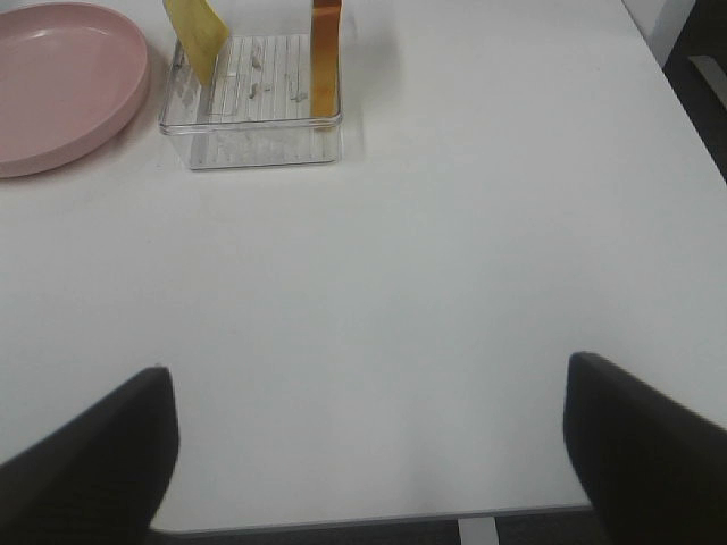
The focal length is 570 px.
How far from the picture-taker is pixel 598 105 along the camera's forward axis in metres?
0.473

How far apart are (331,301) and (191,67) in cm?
24.1

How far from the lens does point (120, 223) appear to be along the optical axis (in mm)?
416

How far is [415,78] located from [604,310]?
0.257 m

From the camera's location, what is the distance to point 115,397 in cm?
10.1

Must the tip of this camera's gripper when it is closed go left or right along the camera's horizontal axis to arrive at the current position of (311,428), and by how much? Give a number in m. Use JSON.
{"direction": "left", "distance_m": 0.030}

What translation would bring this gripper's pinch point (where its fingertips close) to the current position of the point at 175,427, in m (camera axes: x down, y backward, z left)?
(0.006, 0.000, 0.040)

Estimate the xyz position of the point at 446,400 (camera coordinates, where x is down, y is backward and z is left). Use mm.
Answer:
(86, -333, -49)

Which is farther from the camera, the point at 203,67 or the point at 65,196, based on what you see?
the point at 203,67

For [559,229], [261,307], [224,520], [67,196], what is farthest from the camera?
[67,196]

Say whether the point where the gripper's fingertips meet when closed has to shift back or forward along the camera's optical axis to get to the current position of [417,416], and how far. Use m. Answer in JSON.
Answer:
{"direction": "forward", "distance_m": 0.207}

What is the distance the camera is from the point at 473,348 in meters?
0.351

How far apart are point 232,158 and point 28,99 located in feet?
0.649

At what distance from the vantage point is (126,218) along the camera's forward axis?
41.8 centimetres

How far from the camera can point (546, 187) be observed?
16.66 inches

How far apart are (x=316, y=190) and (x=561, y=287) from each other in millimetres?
188

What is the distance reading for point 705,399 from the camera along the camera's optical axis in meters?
0.329

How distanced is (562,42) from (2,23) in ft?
1.677

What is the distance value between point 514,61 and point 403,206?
0.193m

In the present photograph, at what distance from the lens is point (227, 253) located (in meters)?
0.397

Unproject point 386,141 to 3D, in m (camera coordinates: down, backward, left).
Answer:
(-0.090, -0.456, -0.018)

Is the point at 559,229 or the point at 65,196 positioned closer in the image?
the point at 559,229

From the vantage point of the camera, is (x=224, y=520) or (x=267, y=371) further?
(x=267, y=371)

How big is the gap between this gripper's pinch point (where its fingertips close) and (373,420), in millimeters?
217

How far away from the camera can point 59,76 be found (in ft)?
1.645

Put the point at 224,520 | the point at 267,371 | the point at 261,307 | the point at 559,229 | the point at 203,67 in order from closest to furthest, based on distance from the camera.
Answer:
1. the point at 224,520
2. the point at 267,371
3. the point at 261,307
4. the point at 559,229
5. the point at 203,67

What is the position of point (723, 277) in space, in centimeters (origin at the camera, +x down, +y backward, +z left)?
(1.6, -37.5, -23.5)
